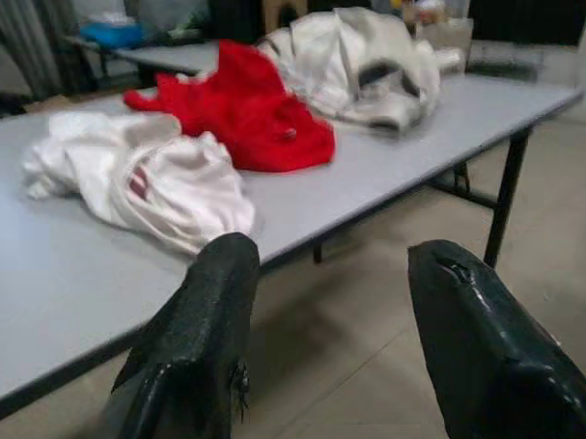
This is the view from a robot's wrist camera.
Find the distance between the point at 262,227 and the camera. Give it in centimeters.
35.9 cm
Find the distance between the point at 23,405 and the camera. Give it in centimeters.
22.4 cm
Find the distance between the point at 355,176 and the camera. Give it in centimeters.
43.9 cm
